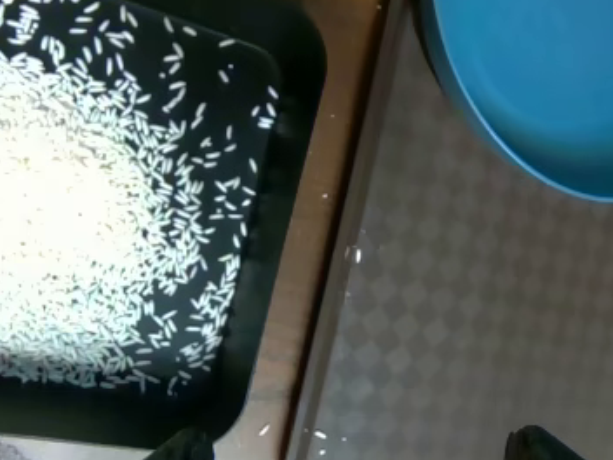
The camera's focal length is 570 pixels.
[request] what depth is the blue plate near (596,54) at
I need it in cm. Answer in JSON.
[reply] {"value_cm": 30.8}
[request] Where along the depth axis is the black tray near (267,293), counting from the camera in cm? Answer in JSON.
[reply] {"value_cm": 25.2}
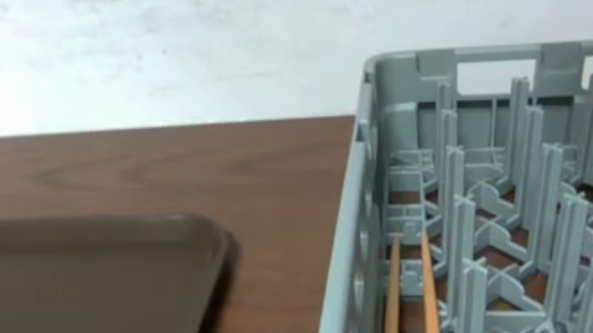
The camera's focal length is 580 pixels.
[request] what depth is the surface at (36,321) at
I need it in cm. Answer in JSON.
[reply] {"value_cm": 37.4}
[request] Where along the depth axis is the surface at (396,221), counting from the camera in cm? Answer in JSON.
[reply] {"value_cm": 40.3}
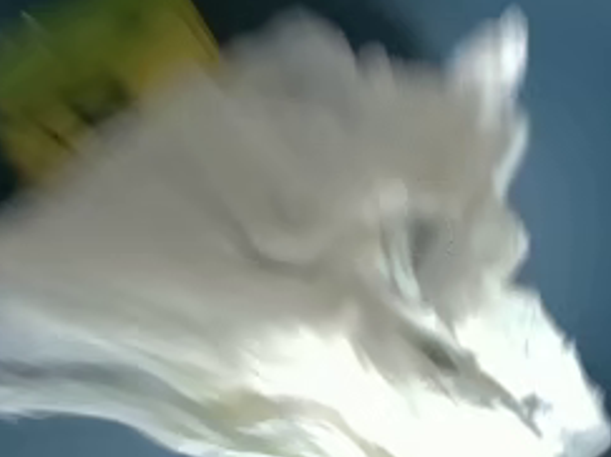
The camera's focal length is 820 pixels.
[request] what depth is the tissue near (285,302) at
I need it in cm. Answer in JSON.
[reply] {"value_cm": 15.6}
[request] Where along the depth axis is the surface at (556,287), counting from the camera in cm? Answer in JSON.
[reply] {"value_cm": 18.5}
